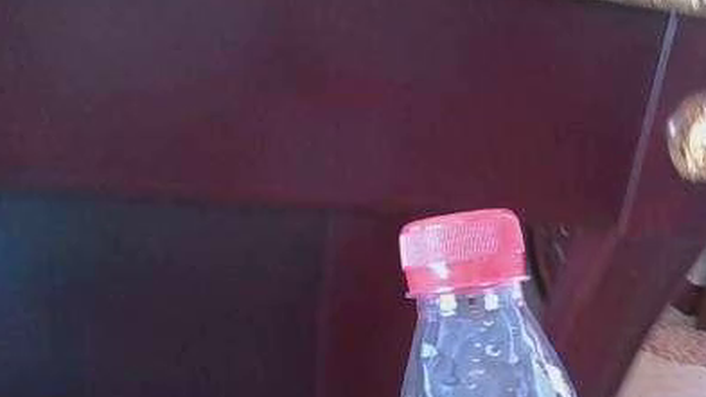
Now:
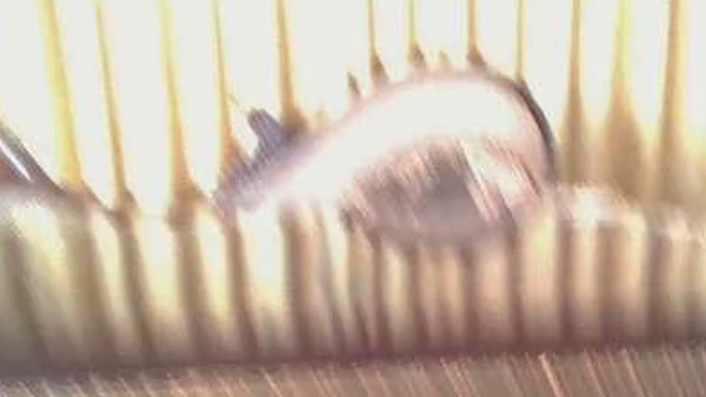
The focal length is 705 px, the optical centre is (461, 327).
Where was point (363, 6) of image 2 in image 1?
out of view
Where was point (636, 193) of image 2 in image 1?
hidden
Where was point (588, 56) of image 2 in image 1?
out of view
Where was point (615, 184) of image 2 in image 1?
hidden
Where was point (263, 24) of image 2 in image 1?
out of view
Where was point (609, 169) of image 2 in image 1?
hidden
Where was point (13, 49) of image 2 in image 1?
out of view
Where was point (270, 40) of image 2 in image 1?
out of view
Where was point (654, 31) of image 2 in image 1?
out of view
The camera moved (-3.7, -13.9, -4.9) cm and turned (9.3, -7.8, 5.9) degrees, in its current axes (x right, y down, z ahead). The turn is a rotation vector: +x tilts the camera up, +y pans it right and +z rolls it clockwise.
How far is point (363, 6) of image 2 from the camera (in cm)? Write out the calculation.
Same point in image 1: out of view, so can't triangulate
Depth by eye ~ 221.0 cm
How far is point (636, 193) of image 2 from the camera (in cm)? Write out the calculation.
Same point in image 1: hidden, so can't triangulate
Depth by eye ~ 247.9 cm
